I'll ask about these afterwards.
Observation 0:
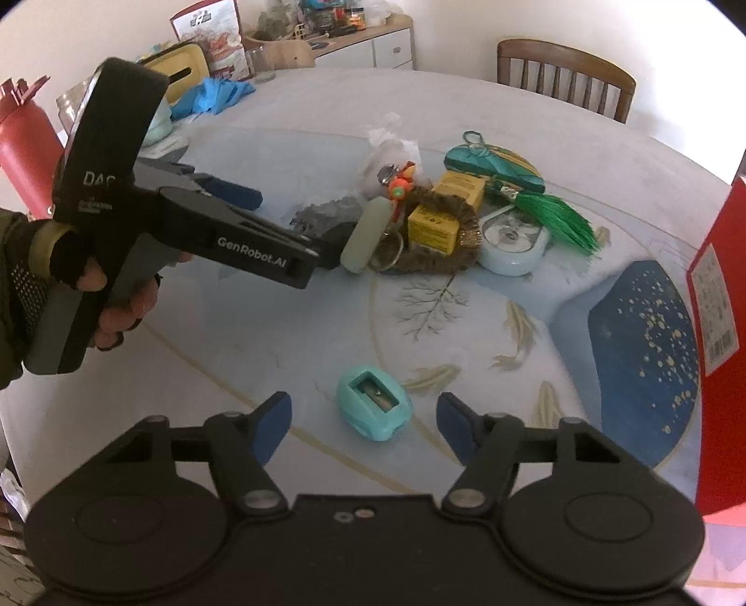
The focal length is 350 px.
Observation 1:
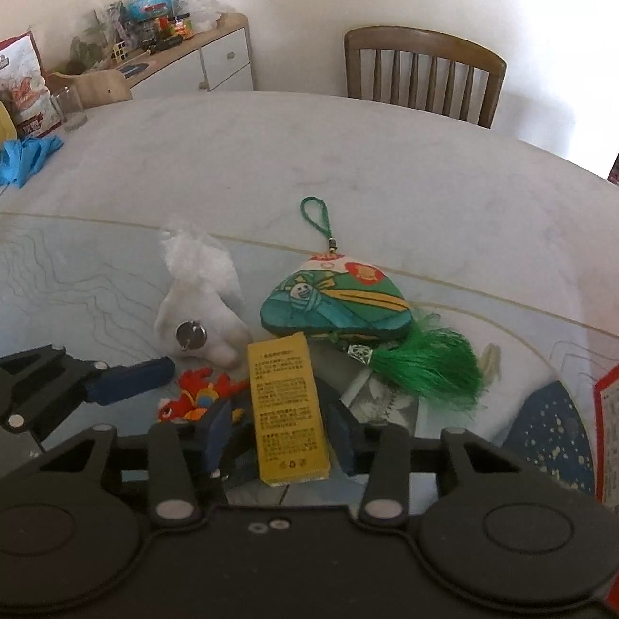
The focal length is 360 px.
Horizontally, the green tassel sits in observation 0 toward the right.
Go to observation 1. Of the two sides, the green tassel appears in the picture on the right.
